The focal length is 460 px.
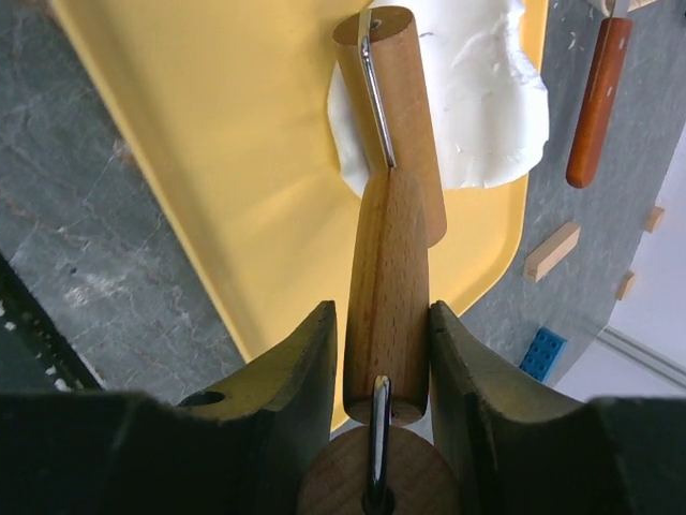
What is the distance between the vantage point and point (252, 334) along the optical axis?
0.726 feet

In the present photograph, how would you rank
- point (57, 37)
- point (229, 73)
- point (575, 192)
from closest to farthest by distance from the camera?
point (57, 37) < point (229, 73) < point (575, 192)

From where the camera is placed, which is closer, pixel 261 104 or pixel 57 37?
pixel 57 37

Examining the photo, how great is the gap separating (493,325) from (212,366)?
0.967 feet

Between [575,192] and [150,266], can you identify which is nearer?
[150,266]

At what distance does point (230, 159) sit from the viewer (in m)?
0.17

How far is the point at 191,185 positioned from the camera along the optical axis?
169 millimetres

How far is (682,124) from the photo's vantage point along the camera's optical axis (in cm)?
56.2

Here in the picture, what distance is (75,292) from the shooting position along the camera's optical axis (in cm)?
16.3

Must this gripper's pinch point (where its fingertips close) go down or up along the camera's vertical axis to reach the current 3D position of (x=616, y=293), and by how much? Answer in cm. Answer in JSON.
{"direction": "down", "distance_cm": 4.5}

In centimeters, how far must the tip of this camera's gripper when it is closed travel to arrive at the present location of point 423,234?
3.0

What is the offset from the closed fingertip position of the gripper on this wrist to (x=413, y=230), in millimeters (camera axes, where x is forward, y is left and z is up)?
(2, -11, 26)

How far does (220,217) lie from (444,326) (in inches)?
4.09

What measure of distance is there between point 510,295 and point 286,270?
0.28 m

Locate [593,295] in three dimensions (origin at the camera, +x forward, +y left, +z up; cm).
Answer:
(64.7, -36.7, -5.6)

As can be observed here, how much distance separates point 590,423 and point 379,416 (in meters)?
0.07

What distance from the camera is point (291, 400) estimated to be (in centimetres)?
7.9

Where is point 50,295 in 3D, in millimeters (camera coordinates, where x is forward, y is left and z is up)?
(158, 94, -12)

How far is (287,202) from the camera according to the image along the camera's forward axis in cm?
20.1

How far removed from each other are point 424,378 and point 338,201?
11.6 centimetres

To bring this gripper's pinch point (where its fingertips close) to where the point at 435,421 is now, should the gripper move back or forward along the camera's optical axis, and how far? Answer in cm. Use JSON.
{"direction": "back", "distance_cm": 2.8}

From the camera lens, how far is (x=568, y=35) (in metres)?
0.29

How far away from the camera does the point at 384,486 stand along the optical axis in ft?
0.28

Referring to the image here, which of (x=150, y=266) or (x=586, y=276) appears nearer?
(x=150, y=266)

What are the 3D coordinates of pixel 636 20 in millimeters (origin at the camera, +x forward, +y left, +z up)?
(345, -232, 188)

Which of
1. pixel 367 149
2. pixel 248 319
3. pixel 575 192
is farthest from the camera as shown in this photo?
pixel 575 192

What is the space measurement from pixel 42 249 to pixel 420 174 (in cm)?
13.1
